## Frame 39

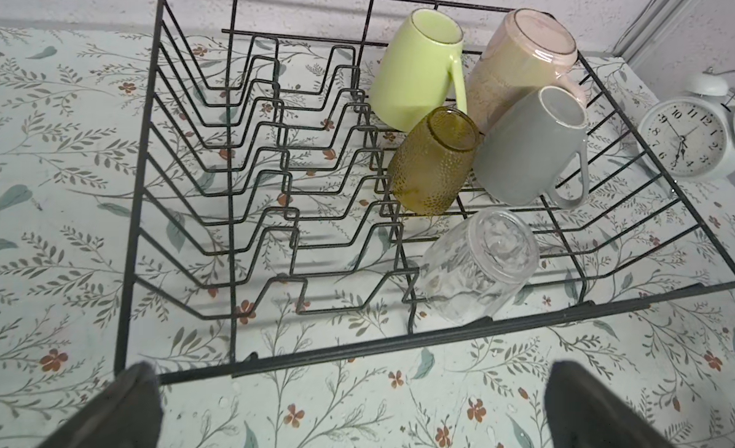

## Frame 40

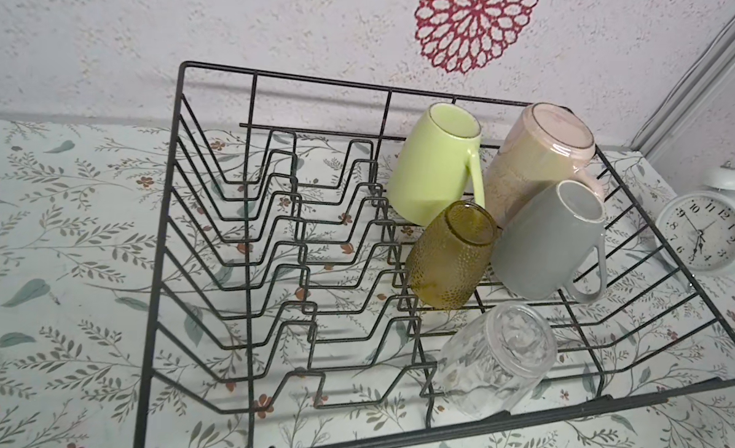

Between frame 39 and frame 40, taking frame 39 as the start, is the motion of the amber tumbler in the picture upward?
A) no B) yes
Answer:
A) no
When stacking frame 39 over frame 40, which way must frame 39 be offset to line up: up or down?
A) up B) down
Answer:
B) down
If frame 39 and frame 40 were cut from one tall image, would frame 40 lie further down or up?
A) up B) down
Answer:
A) up
